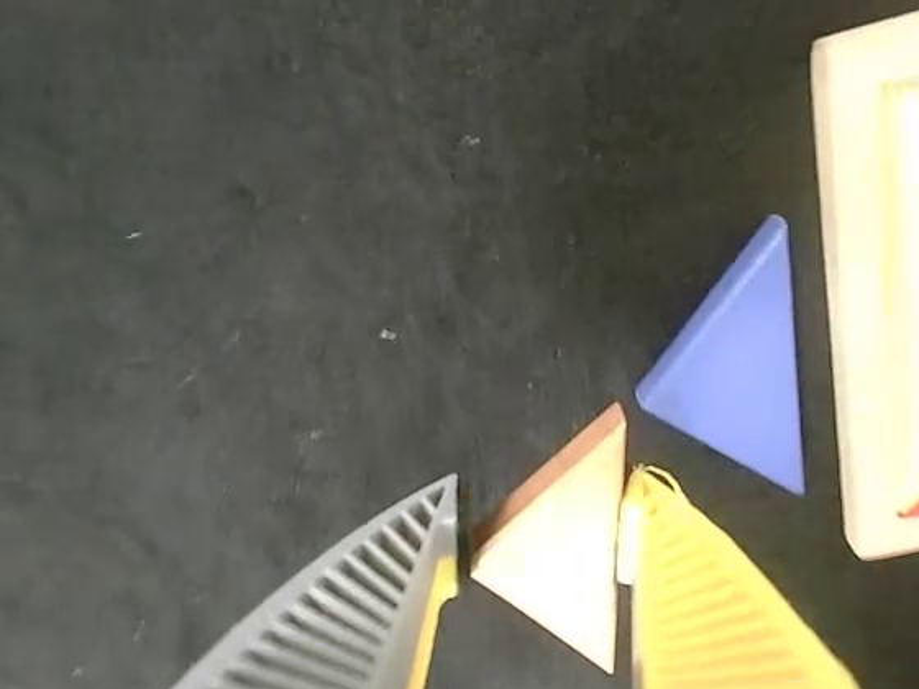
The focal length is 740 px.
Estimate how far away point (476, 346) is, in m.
0.161
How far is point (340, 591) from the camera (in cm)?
9.9
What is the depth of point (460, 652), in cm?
20.1
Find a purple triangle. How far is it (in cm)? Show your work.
Position in the image: (737, 376)
Edges: (655, 363), (796, 354)
Size in the image = sqrt((796 - 655)^2 + (363 - 354)^2) = 141 px
True size: about 2.9 cm
Distance = focal length * true size / size in the image = 740 * 2.9 / 141 = 15.2 cm
